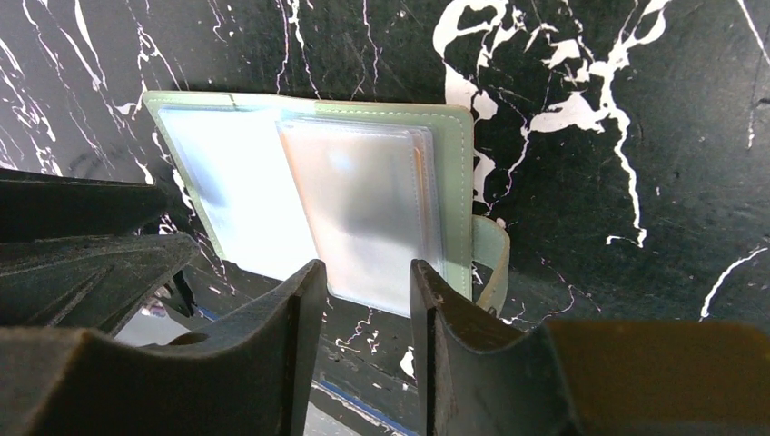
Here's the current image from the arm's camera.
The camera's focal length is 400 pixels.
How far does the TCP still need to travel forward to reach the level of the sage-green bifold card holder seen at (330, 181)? 1.3 inches
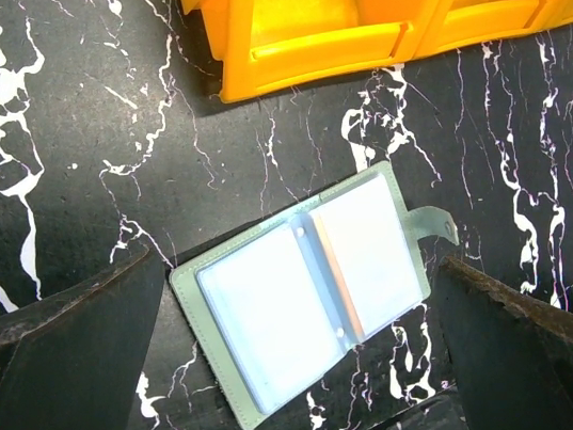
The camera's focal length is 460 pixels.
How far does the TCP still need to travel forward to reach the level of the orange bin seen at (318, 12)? 7.2 inches
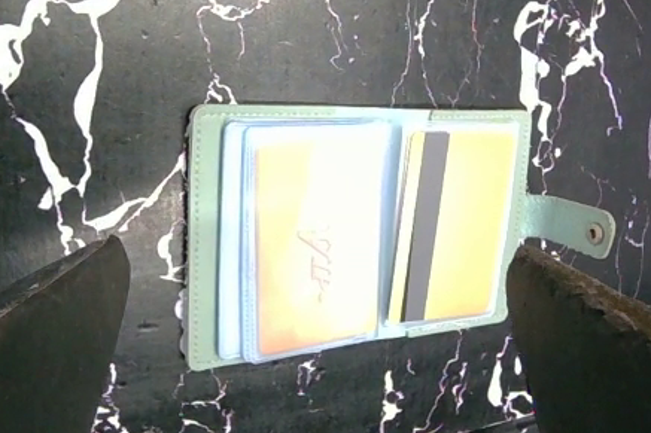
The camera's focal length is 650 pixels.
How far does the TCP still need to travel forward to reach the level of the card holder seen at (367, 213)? 3.1 inches
